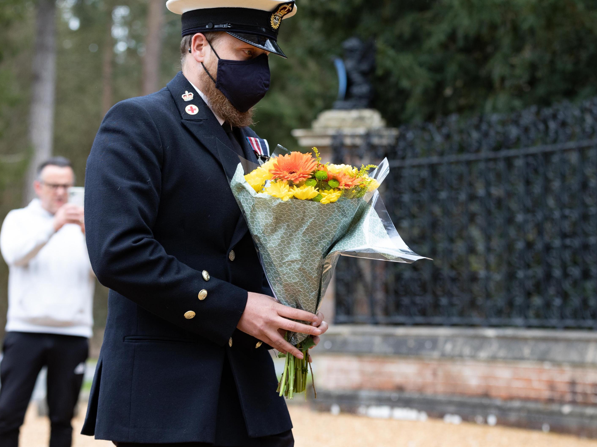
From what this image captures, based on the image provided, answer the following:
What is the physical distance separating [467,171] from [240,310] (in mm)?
6836

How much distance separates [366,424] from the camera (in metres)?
8.86

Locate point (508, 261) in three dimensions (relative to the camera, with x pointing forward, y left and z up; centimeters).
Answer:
(881, -205, -37)

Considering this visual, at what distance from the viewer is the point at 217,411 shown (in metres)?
2.61

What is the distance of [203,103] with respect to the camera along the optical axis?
2.81m

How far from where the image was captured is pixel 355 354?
31.3 ft

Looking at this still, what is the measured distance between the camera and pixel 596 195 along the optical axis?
7902 mm

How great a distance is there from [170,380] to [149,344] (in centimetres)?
12

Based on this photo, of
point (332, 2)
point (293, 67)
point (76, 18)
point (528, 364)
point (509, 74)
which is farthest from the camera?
point (76, 18)

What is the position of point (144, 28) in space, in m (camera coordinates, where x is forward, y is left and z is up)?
(28.63, 4.93, 6.25)

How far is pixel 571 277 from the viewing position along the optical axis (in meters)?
8.38

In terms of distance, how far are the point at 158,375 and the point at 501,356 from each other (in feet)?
20.5

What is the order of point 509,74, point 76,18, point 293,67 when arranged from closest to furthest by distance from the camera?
point 509,74 → point 293,67 → point 76,18

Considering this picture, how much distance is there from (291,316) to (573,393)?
5797 mm

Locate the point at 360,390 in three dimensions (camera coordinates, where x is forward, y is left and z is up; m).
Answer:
(9.50, -0.65, -1.77)

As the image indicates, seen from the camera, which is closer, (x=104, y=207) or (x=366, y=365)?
(x=104, y=207)

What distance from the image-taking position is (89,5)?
21164 mm

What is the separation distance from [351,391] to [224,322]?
7.21 metres

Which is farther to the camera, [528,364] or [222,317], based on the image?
[528,364]

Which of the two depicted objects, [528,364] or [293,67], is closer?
[528,364]

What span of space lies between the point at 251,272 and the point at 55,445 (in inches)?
118

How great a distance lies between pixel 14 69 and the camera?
26.3 m

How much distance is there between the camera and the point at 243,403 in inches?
104
